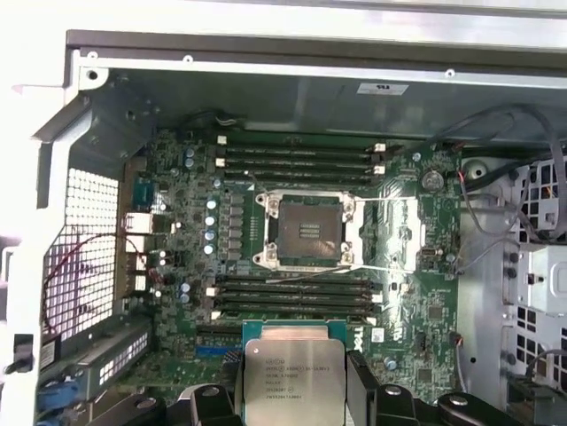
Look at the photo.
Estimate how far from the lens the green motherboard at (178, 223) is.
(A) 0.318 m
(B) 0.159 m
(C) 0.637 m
(A)
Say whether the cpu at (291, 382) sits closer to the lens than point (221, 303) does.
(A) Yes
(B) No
(A)
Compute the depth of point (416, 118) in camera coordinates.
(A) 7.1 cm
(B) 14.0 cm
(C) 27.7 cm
(C)
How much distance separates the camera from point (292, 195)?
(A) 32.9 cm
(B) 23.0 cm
(A)
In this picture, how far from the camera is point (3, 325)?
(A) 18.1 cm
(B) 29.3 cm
(A)
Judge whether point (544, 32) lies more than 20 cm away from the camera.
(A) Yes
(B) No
(A)
